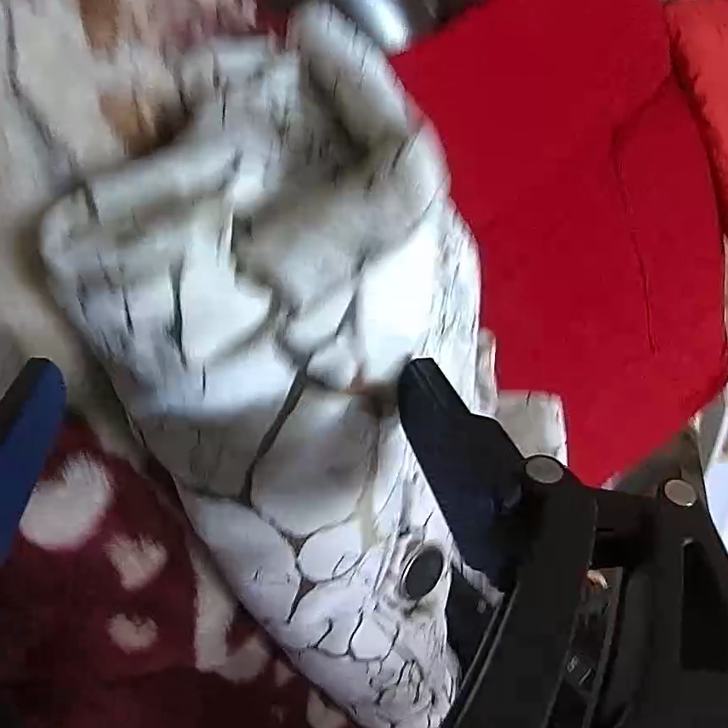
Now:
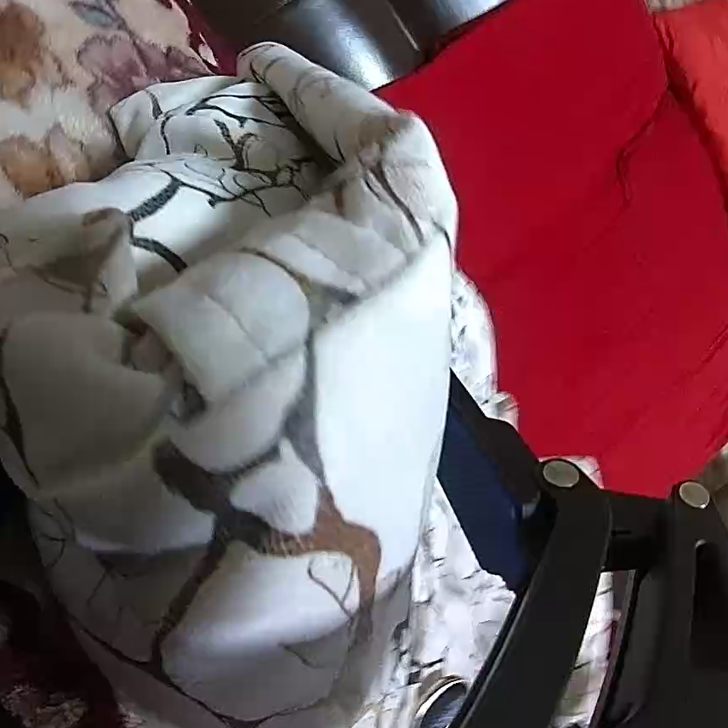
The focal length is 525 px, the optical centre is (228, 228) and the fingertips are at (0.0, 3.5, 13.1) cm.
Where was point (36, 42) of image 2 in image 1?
[114, 1]
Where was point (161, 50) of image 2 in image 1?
[212, 7]
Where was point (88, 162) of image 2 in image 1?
[166, 112]
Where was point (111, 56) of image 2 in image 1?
[174, 13]
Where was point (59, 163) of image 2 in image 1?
[143, 110]
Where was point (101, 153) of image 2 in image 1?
[171, 100]
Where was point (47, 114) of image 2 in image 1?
[129, 67]
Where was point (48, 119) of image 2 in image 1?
[131, 71]
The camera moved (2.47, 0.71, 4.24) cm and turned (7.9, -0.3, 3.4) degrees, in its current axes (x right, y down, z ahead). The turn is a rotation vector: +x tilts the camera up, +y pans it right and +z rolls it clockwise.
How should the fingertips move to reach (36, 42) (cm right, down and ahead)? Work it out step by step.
Same point in image 1: (114, 1)
Lens distortion: too large to triangulate
Depth by eye ~ 21.1 cm
Right of the camera ~ -8.5 cm
Down from the camera ~ -8.2 cm
Offset = (right, down, depth) - fingertips = (-8.5, -8.2, 21.1) - (0.0, 3.5, 13.1) = (-8.5, -11.7, 8.0) cm
Between the fingers? no
